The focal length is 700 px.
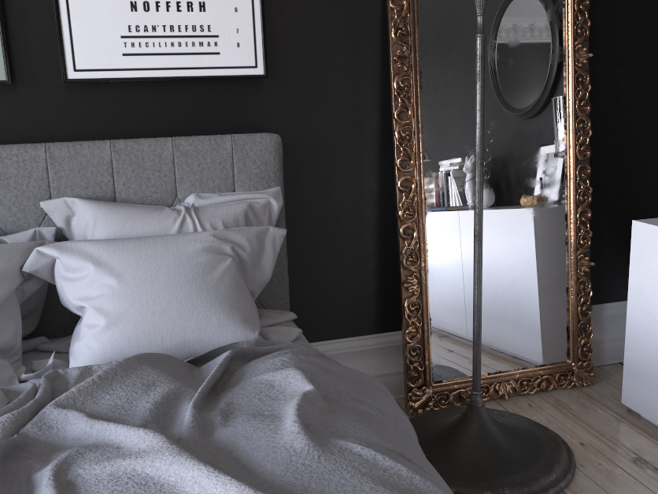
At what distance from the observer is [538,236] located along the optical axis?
327 centimetres

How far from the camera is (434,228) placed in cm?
313

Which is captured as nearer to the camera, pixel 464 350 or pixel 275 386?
pixel 275 386

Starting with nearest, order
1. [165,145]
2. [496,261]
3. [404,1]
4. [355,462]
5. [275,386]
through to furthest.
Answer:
[355,462], [275,386], [165,145], [404,1], [496,261]

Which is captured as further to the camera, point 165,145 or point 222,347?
point 165,145

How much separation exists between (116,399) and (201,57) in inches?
60.2

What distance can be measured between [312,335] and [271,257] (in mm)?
755

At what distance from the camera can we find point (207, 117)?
2904mm

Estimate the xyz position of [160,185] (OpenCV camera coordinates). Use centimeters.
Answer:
(-66, -24, 274)

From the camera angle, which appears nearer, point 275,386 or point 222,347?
point 275,386

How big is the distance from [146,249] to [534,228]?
72.1 inches

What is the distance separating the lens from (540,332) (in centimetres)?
333

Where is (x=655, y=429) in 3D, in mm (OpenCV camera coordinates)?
(1403, 782, 2962)

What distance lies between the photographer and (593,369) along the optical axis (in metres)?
3.40

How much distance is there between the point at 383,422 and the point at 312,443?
35cm

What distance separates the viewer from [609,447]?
2829 millimetres

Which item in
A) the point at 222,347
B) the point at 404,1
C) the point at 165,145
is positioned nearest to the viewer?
the point at 222,347

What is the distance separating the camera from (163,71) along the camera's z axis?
278 centimetres

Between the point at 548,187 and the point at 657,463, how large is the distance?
4.22ft

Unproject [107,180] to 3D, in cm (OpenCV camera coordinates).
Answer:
(-84, -25, 269)

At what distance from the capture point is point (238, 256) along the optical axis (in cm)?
247

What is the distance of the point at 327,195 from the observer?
3110 millimetres

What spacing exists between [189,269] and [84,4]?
3.75 ft
